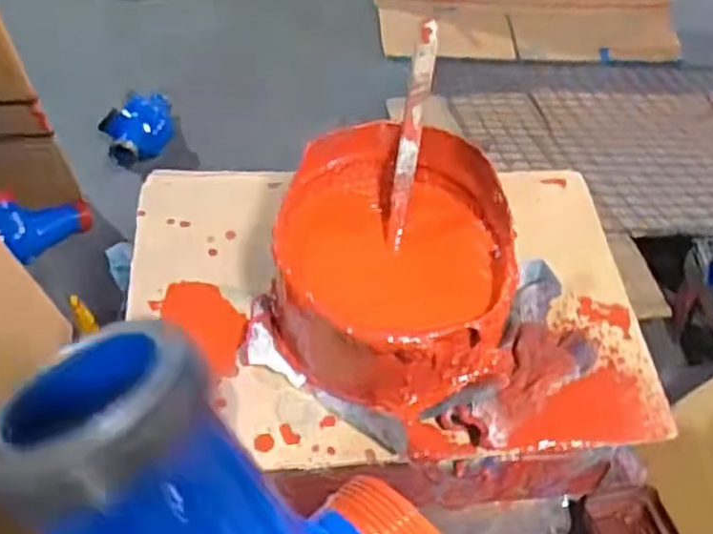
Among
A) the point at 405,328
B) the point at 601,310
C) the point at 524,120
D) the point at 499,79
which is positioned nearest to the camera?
the point at 405,328

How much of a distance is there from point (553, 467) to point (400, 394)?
16.7 cm

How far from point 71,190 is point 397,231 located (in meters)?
0.726

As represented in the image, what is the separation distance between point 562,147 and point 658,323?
0.368 metres

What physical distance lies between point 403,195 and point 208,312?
17.1 cm

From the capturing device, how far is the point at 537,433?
53.6 centimetres

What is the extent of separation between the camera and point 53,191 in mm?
1065

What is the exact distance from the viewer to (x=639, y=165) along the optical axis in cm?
115.7

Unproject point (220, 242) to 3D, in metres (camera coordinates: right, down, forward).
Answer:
(-0.108, -0.019, 0.593)

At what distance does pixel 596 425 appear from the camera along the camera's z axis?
0.523 m

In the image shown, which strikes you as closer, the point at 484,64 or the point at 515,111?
the point at 515,111

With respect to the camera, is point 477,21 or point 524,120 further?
point 477,21

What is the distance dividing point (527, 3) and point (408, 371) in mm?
1342

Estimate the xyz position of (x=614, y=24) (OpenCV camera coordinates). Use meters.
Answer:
(0.570, -0.537, 1.596)

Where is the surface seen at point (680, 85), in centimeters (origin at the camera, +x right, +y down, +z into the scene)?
(70.6, -39.7, 156.7)

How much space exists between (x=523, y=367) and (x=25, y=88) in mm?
736

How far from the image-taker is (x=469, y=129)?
48.59 inches

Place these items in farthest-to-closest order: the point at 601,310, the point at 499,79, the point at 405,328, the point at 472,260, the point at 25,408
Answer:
the point at 499,79 > the point at 601,310 > the point at 472,260 > the point at 405,328 > the point at 25,408

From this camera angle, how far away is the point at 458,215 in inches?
21.05

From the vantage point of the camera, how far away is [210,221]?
0.604m

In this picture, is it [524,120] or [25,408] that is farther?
[524,120]

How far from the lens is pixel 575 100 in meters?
1.422

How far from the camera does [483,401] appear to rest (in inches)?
19.22
